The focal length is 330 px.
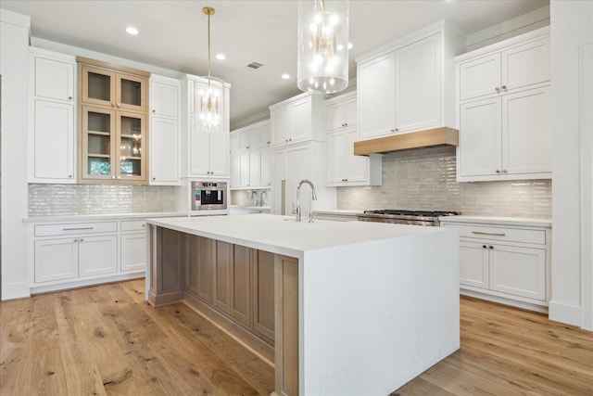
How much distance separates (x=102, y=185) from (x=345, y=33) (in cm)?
401

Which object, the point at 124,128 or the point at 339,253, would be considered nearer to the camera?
the point at 339,253

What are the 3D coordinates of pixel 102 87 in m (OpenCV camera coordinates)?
(-2.51, -1.42, 4.29)

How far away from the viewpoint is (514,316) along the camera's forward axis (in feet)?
9.60

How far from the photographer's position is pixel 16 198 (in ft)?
11.7

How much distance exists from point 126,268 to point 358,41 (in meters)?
4.10

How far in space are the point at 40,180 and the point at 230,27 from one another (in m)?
2.80

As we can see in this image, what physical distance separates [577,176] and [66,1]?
4868 mm

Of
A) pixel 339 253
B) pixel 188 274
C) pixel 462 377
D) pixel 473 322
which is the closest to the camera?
pixel 339 253

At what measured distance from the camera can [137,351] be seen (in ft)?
7.47

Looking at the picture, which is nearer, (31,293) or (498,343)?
(498,343)

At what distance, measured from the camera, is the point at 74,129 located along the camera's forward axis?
4059 mm

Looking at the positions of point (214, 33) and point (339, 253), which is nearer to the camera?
point (339, 253)

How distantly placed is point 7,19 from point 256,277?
387 cm

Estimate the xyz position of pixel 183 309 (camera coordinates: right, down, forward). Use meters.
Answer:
(-1.07, 1.05, 3.14)

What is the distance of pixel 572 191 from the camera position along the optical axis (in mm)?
2693

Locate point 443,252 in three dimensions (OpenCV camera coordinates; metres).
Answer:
(0.93, 0.35, 2.10)

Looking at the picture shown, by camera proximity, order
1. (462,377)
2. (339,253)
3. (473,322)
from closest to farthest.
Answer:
(339,253)
(462,377)
(473,322)

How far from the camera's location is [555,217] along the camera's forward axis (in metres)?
2.78

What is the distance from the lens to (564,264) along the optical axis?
107 inches

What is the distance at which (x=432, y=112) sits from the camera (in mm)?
3756

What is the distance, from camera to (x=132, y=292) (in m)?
3.76

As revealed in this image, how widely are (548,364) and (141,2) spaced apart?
446cm
